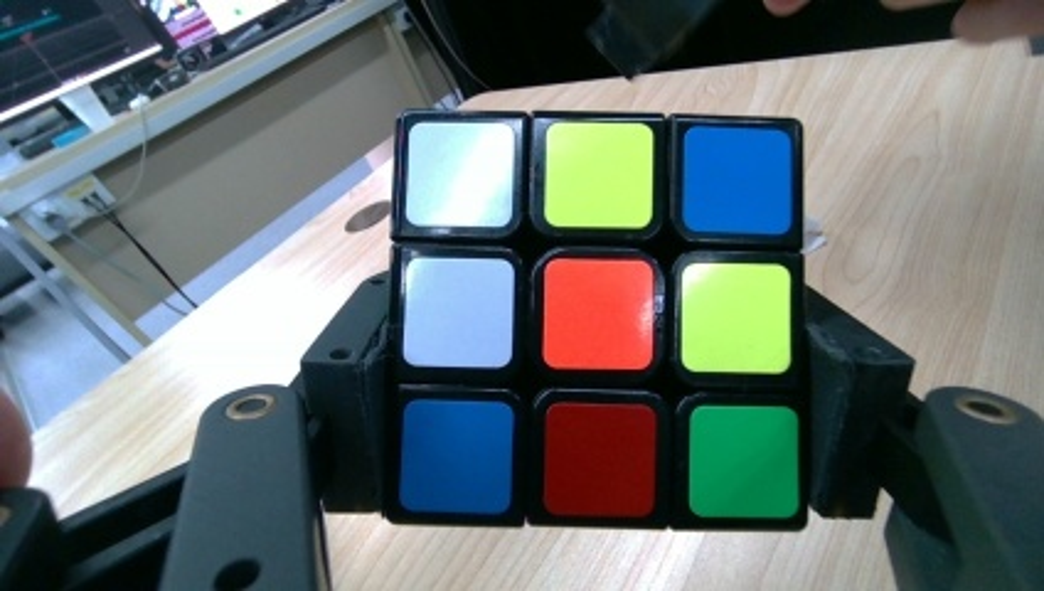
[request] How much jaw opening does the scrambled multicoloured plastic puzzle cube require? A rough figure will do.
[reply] roughly 6 cm
